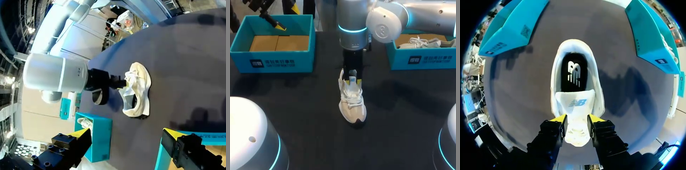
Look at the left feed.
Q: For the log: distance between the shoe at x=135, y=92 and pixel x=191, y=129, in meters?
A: 0.279 meters.
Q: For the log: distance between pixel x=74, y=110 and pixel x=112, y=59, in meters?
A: 1.690 meters.
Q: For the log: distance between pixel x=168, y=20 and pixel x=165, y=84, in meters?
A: 0.429 meters.
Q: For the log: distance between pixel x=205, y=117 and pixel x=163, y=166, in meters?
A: 0.236 meters.
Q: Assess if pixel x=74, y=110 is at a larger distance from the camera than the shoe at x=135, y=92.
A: Yes.
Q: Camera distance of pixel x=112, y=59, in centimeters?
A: 81.9 centimeters.
